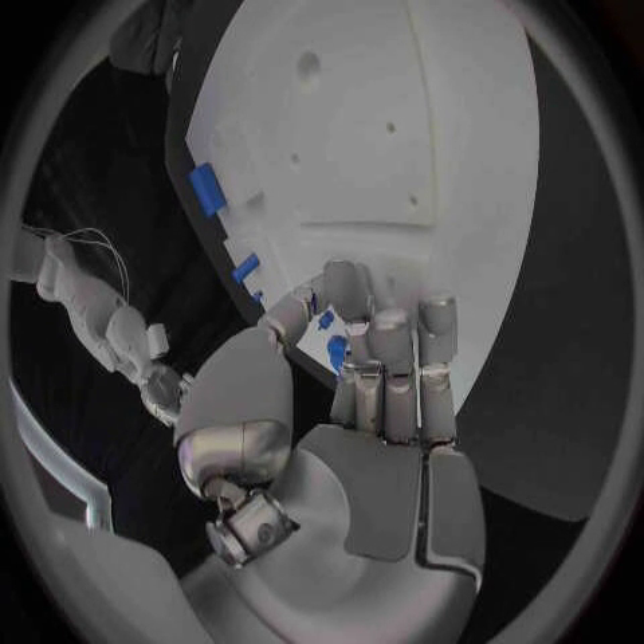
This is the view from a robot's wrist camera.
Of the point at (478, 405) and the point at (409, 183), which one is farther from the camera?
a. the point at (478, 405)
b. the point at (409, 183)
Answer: a. the point at (478, 405)
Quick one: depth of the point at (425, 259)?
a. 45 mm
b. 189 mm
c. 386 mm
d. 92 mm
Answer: d. 92 mm
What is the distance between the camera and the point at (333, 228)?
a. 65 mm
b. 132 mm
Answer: b. 132 mm
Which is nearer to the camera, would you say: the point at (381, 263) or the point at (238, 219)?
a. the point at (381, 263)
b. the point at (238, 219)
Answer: a. the point at (381, 263)
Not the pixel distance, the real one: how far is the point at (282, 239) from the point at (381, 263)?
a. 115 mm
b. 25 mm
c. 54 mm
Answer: a. 115 mm
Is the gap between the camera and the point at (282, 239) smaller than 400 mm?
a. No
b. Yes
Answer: b. Yes
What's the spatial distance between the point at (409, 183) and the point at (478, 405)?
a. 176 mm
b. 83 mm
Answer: a. 176 mm
